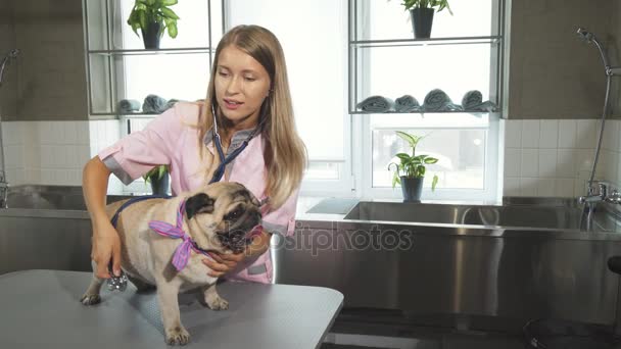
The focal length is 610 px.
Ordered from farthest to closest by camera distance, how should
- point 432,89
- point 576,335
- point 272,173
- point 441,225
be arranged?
point 432,89 > point 441,225 > point 576,335 > point 272,173

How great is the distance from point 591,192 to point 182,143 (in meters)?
2.03

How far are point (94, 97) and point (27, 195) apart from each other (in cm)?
75

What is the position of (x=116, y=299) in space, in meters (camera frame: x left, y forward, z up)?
(0.47, 1.48, -0.30)

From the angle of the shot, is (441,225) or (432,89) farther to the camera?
(432,89)

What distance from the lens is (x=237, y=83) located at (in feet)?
4.63

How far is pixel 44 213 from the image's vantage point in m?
3.10

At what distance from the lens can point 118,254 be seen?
1.35m

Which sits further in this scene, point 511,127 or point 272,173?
point 511,127

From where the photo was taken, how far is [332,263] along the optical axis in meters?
2.78

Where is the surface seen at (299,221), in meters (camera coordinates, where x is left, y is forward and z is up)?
(0.05, 2.79, -0.22)

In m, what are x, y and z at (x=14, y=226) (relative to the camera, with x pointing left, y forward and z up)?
(1.54, 3.17, -0.27)

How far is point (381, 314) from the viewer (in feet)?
9.65

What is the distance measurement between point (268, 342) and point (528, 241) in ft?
5.51

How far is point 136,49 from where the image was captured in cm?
345

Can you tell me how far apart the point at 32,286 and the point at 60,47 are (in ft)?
7.76

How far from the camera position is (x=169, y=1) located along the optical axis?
3367mm

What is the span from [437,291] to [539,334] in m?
0.66

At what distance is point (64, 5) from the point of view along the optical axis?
140 inches

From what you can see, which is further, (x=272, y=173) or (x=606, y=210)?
(x=606, y=210)

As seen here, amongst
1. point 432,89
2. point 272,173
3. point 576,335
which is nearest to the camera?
point 272,173

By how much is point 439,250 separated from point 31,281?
167cm

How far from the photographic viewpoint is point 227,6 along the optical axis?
3.62 metres
